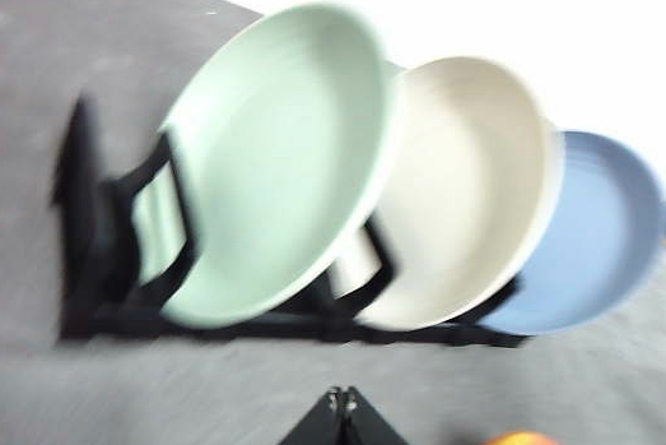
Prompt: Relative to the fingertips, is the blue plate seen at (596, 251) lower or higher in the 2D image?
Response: Higher.

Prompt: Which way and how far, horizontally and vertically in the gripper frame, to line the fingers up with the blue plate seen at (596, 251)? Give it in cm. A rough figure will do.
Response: 22 cm right and 7 cm down.

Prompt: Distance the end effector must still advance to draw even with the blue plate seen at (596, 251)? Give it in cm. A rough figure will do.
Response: About 36 cm.

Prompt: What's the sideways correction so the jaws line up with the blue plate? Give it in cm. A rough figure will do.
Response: 22 cm right.

